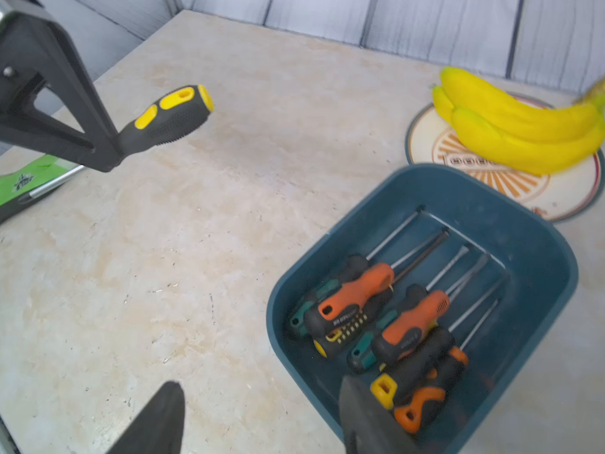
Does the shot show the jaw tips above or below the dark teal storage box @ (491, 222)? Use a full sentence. In the shot, the jaw tips are below the dark teal storage box @ (491, 222).
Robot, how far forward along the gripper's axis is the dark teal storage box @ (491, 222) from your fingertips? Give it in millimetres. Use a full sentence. The dark teal storage box @ (491, 222) lies ahead of the gripper tips, along the gripper axis, by 193 millimetres.
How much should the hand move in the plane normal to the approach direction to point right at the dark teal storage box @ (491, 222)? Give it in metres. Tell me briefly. Move the gripper 0.221 metres right and 0.044 metres down.
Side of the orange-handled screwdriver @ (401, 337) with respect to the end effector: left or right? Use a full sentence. The side of the gripper that the orange-handled screwdriver @ (401, 337) is on is the right.
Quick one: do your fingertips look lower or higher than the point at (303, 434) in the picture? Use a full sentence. In the picture, the fingertips appear higher than the point at (303, 434).
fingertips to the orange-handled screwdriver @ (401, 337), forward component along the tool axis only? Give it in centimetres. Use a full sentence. Measured along the approach axis, the fingertips are short of the orange-handled screwdriver @ (401, 337) by 10.8 centimetres.
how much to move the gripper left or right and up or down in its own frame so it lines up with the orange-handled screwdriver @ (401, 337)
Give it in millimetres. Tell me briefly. The gripper should go 109 millimetres right and 97 millimetres down.
